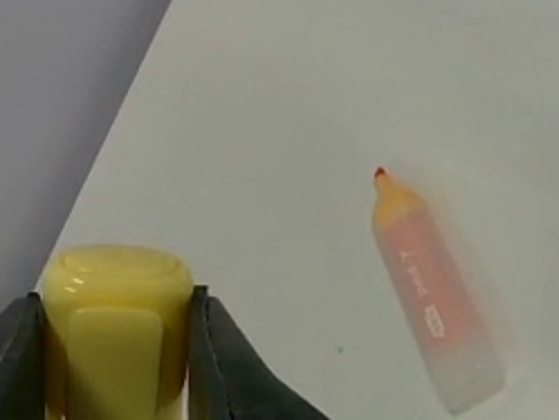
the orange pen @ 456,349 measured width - 2.3 cm.
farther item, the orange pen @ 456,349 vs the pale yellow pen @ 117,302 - The orange pen.
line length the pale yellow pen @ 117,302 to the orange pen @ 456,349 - 19.7 cm.
